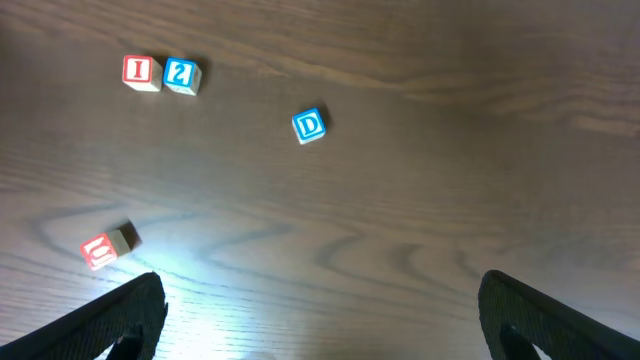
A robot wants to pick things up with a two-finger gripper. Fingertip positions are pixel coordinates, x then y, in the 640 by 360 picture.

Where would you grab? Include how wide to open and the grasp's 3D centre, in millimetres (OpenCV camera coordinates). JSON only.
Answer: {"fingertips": [[182, 111], [191, 49]], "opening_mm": 74, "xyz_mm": [-151, -114, 376]}

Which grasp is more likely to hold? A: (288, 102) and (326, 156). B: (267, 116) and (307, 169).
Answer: A

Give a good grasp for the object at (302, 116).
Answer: [[287, 136], [328, 121]]

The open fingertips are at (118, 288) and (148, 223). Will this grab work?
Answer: No

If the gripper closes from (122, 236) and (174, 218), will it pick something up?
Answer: No

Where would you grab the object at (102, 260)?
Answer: [[84, 268], [135, 225]]

